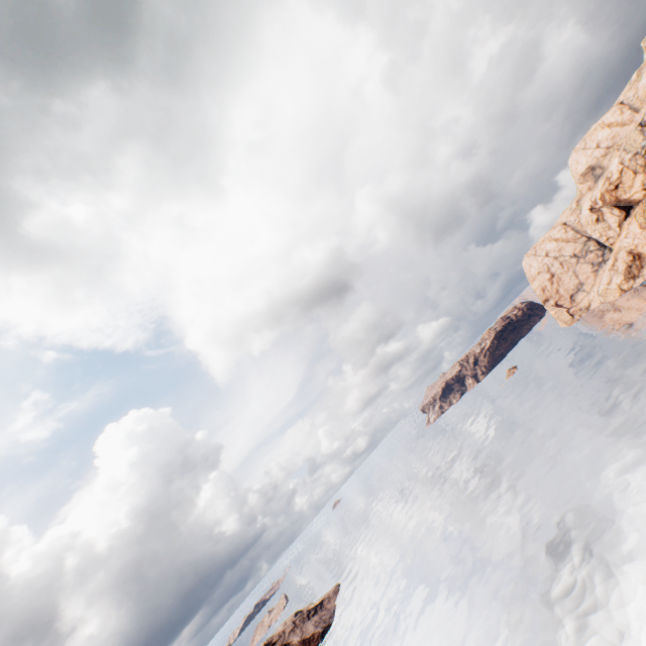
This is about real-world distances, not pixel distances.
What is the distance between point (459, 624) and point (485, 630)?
624cm

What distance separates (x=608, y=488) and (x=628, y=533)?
8.73 metres

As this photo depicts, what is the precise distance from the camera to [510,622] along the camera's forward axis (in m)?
40.4

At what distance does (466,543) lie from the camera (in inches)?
2482

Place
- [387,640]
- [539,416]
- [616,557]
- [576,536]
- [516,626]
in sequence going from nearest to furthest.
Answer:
1. [616,557]
2. [516,626]
3. [576,536]
4. [387,640]
5. [539,416]

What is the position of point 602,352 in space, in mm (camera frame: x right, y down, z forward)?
(66533, 7098, 77000)

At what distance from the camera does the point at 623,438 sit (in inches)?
1907

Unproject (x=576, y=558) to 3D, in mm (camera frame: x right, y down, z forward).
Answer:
(30897, 28686, 39312)

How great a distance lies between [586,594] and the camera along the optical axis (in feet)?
114

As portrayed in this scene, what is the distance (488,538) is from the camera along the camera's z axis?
2296 inches

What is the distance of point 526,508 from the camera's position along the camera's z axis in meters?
55.6

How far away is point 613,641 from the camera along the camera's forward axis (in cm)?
2934

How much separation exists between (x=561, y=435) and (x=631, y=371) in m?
17.1

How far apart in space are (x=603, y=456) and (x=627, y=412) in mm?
9458

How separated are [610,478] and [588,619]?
63.5ft

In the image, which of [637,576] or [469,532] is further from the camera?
[469,532]

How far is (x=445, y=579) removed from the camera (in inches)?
2349

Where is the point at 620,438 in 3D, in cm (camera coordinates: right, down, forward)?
(4510, 1753, 4900)

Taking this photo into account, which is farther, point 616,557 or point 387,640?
point 387,640

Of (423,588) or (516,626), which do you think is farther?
(423,588)

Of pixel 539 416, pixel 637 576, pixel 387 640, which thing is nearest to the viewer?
pixel 637 576

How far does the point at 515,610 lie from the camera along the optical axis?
41188mm

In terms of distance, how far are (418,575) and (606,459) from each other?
1799 inches
